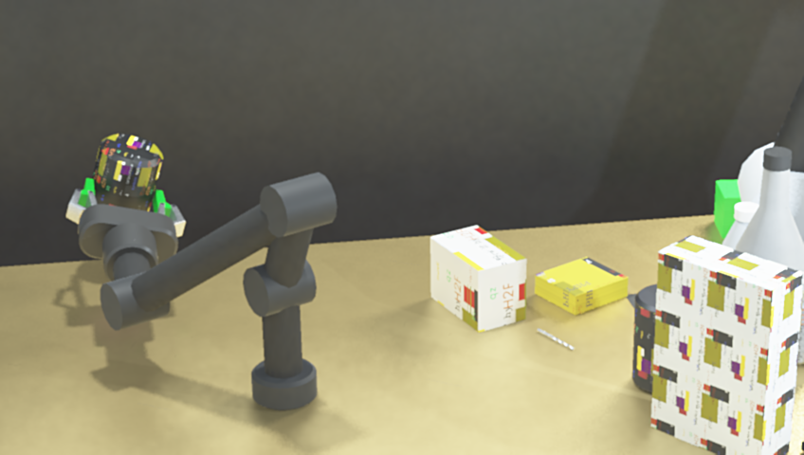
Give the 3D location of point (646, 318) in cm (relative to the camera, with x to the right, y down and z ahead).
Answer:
(27.4, 10.1, 208.1)

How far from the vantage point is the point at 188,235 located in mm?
2693

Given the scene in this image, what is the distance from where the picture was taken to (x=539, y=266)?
2.433 meters

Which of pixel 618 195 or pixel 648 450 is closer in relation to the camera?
pixel 648 450

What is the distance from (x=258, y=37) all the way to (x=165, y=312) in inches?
22.58

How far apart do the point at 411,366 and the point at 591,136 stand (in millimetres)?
662

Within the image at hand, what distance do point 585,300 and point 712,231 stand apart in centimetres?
30.8

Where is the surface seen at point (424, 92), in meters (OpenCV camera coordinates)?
(0.032, -0.193, 2.654)

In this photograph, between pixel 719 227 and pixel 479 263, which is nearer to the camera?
pixel 479 263

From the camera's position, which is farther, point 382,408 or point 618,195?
point 618,195

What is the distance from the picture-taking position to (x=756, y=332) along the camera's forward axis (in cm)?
190.4

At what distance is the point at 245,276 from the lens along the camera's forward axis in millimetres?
2066

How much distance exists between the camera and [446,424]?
206.3 cm

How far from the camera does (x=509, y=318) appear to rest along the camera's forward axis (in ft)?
7.479

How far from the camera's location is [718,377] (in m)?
1.958

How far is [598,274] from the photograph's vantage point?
2344 millimetres

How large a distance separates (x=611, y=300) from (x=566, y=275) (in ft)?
0.212
